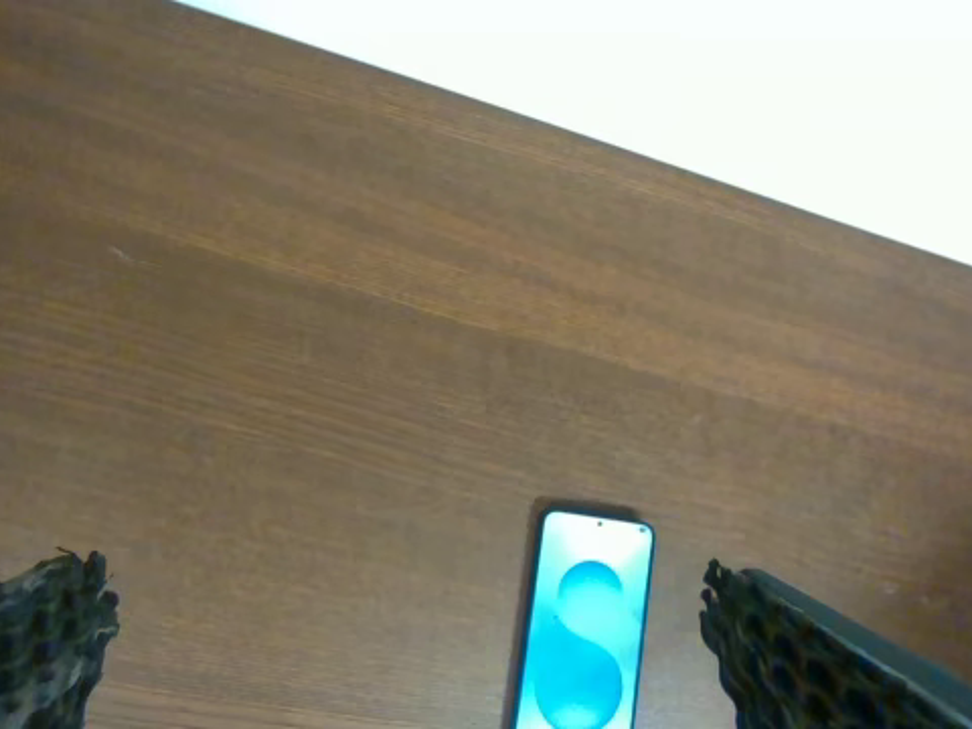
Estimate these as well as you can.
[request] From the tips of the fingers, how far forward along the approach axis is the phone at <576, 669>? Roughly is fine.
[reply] It's 21 centimetres.
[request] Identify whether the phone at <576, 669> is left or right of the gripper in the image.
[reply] From what I can see, right.
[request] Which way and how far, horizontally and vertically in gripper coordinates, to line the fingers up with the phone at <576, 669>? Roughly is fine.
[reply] Go 9 centimetres to the right and 27 centimetres down.
